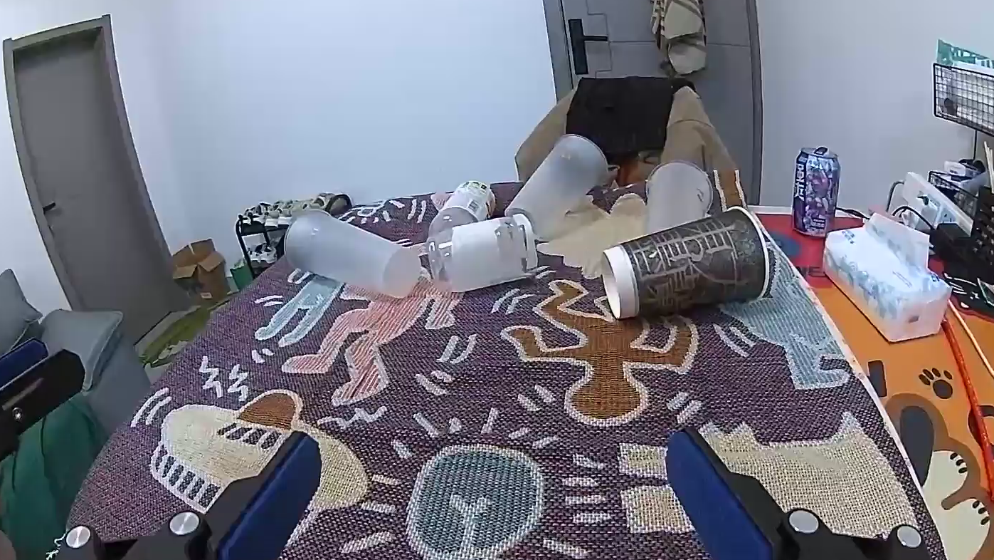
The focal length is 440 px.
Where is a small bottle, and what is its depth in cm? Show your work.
Location: (485, 253)
Edge pixels: (429, 265), (535, 242)
Span in the image = sqrt((535 - 429)^2 + (265 - 242)^2) = 108 px
Actual span ≈ 11.2 cm
Depth = focal length * actual span / span in the image = 440 * 11.2 / 108 = 45.6 cm
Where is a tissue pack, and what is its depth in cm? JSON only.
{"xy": [853, 253], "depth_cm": 33.0}
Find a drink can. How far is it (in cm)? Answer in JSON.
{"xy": [817, 166], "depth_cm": 41.9}
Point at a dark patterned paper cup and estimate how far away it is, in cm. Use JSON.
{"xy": [714, 259], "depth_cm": 32.3}
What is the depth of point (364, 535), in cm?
22.6
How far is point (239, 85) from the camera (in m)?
1.797
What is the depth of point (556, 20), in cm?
148.5
